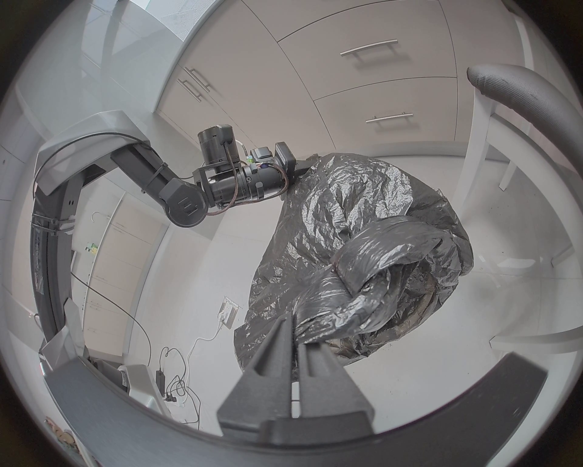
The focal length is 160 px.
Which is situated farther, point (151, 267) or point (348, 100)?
point (151, 267)

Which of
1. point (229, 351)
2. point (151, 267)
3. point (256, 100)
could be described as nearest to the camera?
point (256, 100)

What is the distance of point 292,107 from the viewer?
0.473 meters

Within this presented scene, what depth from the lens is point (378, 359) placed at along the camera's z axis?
0.318m

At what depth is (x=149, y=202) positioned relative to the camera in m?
0.698

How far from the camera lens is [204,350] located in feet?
2.067

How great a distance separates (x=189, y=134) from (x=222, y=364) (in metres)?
1.226

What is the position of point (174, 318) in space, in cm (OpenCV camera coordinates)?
(-85.8, 61.0, 89.1)

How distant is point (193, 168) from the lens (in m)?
0.849

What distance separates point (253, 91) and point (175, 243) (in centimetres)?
162.3

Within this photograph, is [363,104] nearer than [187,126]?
Yes

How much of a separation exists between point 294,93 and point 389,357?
843mm

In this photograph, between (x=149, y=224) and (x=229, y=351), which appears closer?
(x=229, y=351)

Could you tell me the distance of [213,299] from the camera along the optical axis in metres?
0.755

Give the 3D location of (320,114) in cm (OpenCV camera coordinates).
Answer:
(10.1, -42.4, 47.1)

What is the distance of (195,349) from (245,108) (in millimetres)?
1203

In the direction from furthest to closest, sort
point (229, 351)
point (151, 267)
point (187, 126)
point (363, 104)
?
point (151, 267) > point (187, 126) > point (229, 351) > point (363, 104)

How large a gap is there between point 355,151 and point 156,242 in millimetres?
2561

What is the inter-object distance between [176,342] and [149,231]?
170.6 cm

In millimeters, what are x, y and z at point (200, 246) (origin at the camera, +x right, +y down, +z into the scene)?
(-690, 87, 1081)

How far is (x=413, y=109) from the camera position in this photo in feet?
1.050

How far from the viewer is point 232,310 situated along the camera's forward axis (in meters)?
0.653

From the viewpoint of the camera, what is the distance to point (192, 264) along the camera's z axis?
3.362ft
